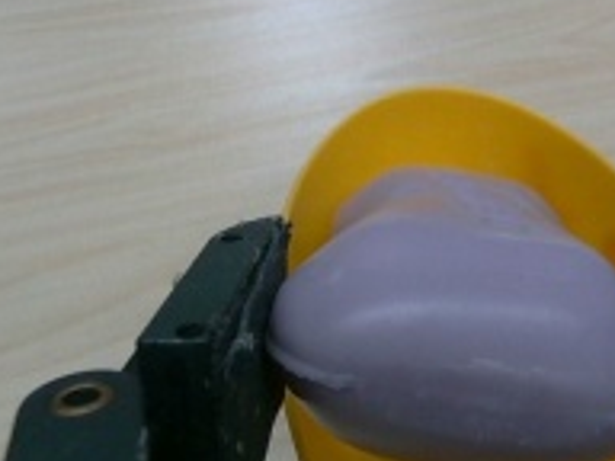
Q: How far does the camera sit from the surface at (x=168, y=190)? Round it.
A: It's 23 cm away.
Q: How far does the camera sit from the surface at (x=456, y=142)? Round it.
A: It's 16 cm away.
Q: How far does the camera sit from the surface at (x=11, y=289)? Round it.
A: It's 21 cm away.
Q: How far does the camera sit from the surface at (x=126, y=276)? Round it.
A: It's 21 cm away.
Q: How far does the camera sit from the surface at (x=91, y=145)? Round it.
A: It's 25 cm away.
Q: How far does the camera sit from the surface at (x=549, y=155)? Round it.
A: It's 15 cm away.
